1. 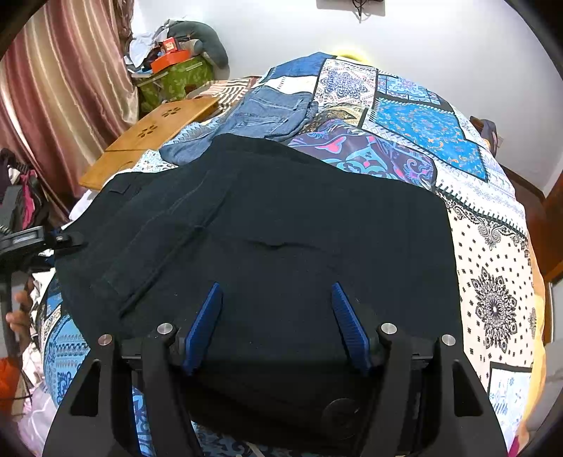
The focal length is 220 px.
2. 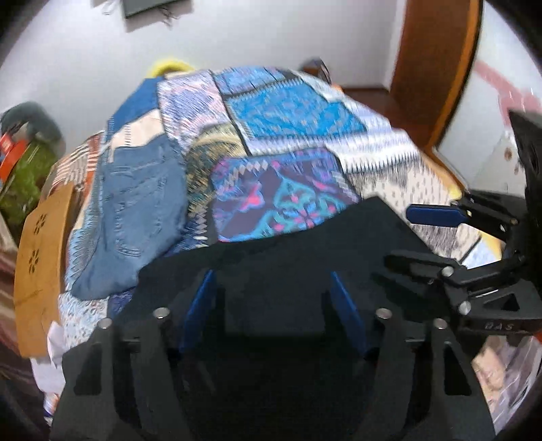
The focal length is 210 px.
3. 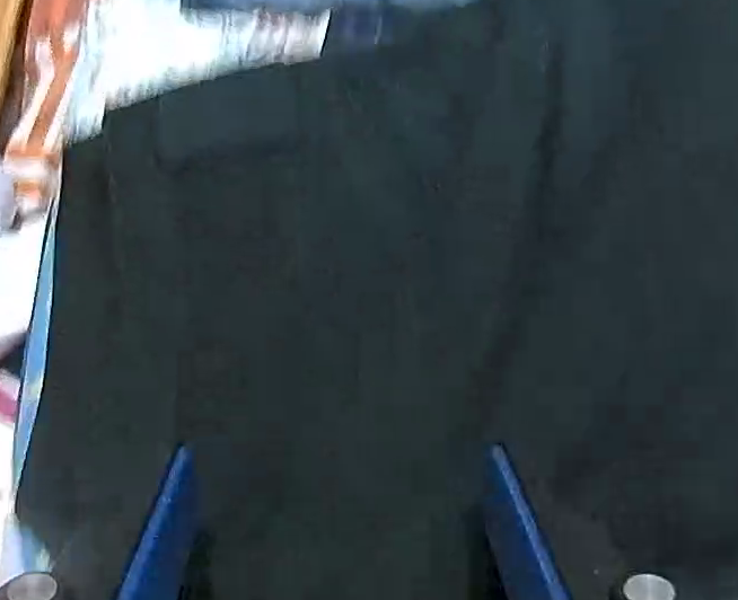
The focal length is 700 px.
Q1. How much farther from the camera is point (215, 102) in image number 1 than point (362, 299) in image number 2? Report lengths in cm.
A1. 58.6

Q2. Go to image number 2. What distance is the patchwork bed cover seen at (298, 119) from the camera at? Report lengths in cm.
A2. 39.3

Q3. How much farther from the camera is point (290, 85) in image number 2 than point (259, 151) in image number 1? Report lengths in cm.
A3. 28.2

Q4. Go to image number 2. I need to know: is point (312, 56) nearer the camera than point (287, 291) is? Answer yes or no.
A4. No

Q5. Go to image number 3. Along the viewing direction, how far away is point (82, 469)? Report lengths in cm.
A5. 17.2

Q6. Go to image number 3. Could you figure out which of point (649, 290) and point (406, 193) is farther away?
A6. point (406, 193)

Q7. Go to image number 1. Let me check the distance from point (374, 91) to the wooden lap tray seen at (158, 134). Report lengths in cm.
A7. 65.2

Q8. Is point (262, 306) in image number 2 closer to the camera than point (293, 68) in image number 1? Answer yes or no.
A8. Yes

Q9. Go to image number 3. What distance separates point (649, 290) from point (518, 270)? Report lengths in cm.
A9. 3.7

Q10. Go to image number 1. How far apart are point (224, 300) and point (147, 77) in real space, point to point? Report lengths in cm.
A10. 167.2

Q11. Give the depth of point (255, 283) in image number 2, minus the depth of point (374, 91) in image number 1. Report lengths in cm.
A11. -30.8

